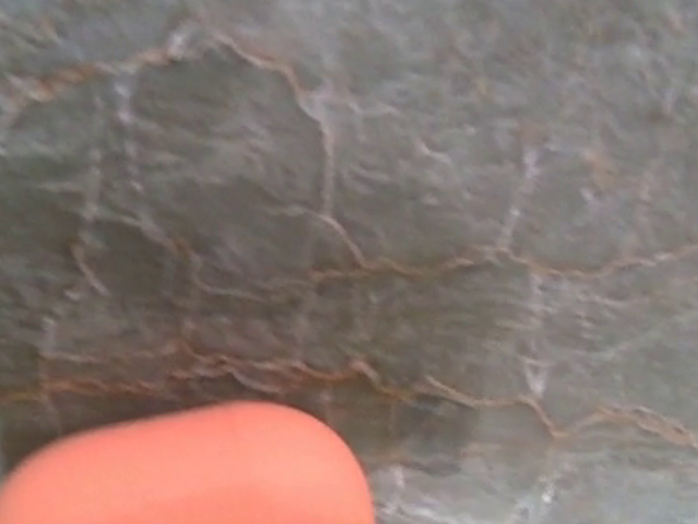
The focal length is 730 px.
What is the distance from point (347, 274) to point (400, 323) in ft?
0.03

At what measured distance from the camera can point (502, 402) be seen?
0.10 m

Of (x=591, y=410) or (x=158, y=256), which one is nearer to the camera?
(x=158, y=256)

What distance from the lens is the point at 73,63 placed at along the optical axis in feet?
0.23

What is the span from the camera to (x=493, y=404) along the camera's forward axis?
100 millimetres

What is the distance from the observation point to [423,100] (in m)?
0.08

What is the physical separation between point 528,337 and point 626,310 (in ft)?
0.05

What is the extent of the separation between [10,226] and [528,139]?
0.06 metres

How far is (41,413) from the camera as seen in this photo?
8.2 centimetres

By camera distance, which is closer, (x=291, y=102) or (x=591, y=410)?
(x=291, y=102)

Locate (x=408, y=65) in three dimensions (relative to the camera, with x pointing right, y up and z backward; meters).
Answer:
(0.006, 0.021, -0.080)

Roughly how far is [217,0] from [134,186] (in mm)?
21

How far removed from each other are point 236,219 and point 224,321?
0.041ft

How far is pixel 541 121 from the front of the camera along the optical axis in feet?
0.28

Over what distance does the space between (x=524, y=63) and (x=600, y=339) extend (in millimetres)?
39

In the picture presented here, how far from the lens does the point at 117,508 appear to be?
0.235 feet

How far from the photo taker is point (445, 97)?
0.270 feet

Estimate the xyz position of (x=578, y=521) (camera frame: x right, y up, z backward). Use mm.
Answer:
(35, -40, -112)

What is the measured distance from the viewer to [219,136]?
3.01 inches

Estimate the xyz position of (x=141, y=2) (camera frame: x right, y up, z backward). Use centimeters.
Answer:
(-2.0, 2.5, -7.0)
